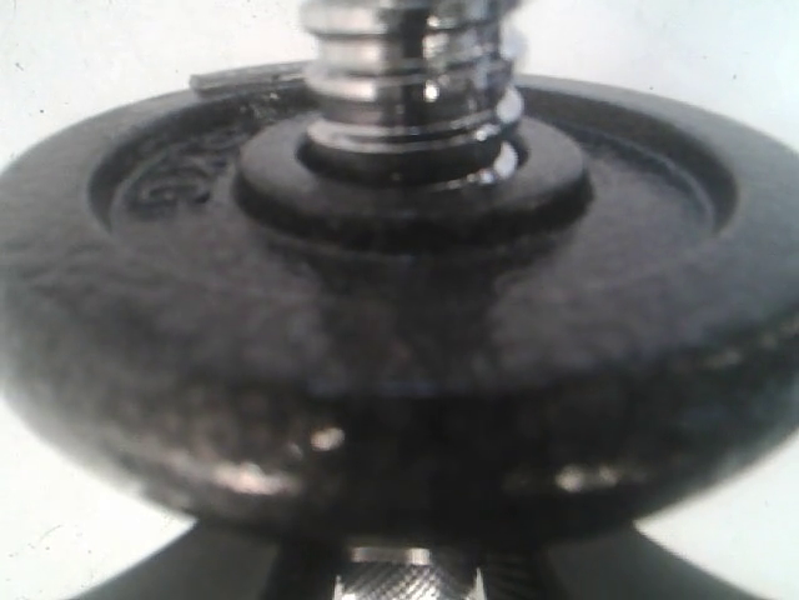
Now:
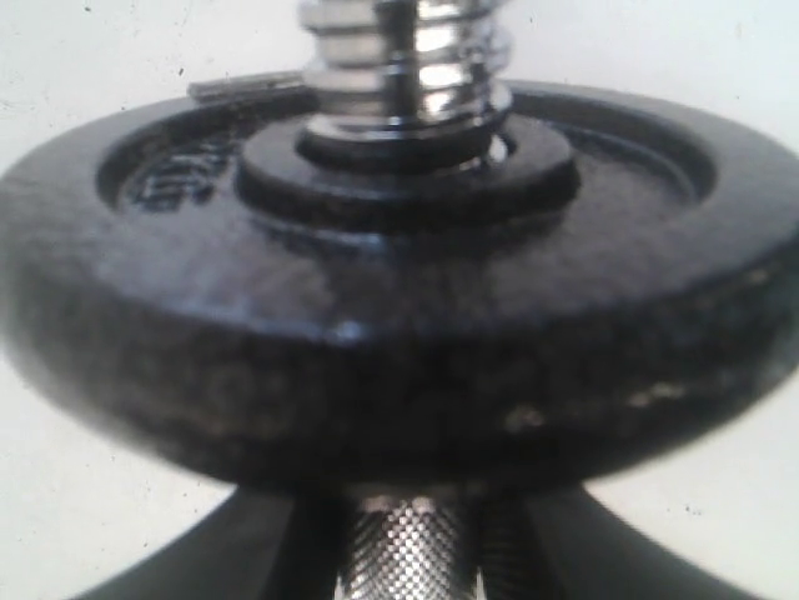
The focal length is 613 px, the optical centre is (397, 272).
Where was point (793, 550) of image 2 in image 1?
out of view
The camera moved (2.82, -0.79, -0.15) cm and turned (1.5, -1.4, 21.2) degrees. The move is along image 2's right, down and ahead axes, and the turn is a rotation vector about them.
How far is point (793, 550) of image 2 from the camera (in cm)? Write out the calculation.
Match in image 1: out of view, so can't triangulate
Estimated depth: about 19.9 cm
